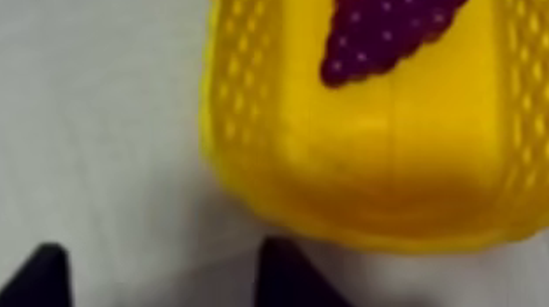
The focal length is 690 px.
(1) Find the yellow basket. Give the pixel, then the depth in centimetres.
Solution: (249, 111), 32.1 cm
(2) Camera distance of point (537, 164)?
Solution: 32.4 cm
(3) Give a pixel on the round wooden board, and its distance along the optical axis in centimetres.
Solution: not visible
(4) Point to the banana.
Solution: not in this picture
